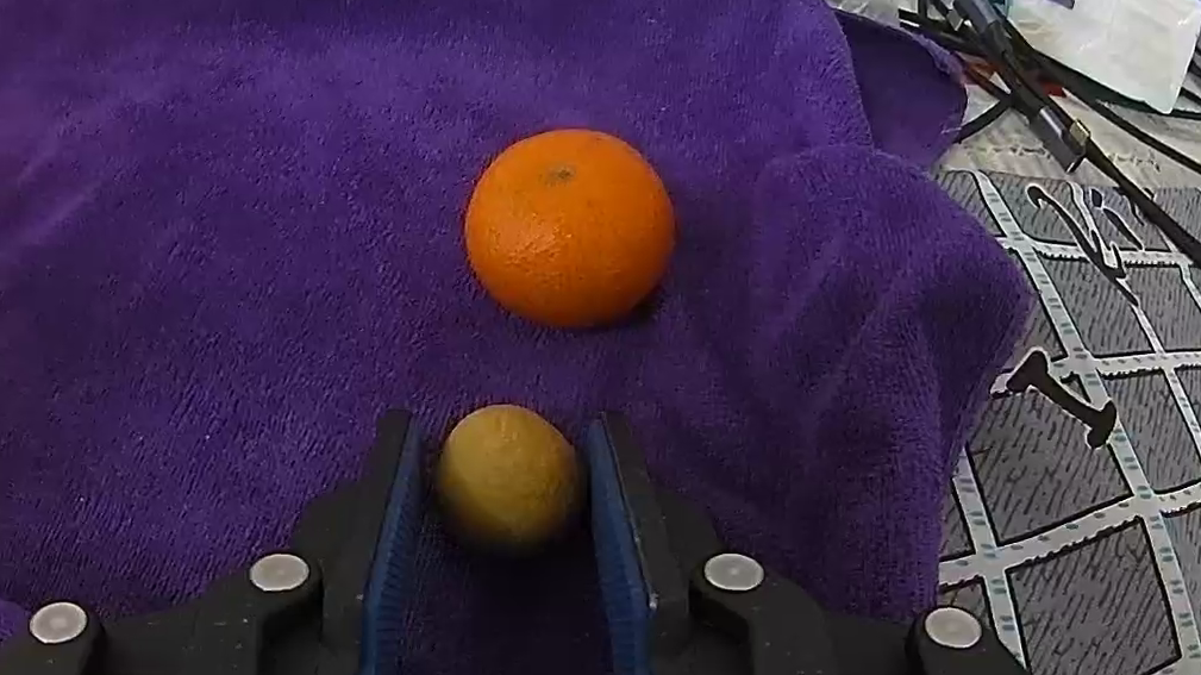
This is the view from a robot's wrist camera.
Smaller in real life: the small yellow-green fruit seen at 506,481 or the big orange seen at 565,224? the small yellow-green fruit
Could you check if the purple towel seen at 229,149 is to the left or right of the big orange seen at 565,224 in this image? left
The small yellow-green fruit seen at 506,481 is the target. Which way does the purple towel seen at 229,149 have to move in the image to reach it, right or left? right
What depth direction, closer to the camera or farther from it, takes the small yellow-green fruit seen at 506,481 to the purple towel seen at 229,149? farther
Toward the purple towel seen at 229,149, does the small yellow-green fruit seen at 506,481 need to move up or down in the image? up
